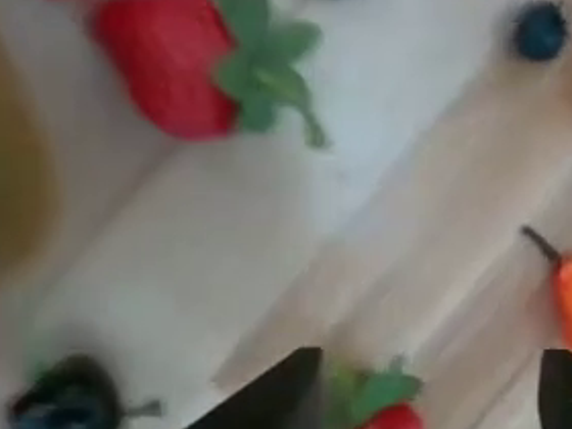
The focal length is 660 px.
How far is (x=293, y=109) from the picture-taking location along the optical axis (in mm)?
164

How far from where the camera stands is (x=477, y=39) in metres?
0.173

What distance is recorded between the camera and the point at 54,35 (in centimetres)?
14.8

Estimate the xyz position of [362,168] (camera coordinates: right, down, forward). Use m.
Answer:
(0.020, -0.012, 0.171)

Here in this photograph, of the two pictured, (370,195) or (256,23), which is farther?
(370,195)

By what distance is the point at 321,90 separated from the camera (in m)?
0.165

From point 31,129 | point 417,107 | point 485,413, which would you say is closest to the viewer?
point 31,129

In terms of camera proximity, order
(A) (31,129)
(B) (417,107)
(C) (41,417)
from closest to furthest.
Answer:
(A) (31,129) → (C) (41,417) → (B) (417,107)

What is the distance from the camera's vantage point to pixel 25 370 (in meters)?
0.159

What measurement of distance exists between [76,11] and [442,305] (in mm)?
116

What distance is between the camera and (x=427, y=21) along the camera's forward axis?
168mm

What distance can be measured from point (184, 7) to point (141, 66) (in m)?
0.014

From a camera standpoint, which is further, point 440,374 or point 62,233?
point 440,374

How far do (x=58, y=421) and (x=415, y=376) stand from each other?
9.5 centimetres

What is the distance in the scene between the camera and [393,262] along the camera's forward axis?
7.01 inches

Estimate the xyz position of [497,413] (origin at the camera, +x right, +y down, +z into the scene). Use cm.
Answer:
(6.6, 6.2, 19.7)

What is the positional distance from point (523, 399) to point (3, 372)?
0.479 feet

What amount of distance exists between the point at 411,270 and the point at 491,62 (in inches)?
2.35

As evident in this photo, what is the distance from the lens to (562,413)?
0.292 feet

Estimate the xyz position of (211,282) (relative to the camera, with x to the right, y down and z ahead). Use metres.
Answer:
(-0.018, 0.017, 0.167)

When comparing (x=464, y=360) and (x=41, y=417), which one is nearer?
(x=41, y=417)

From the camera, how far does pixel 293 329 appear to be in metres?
0.174
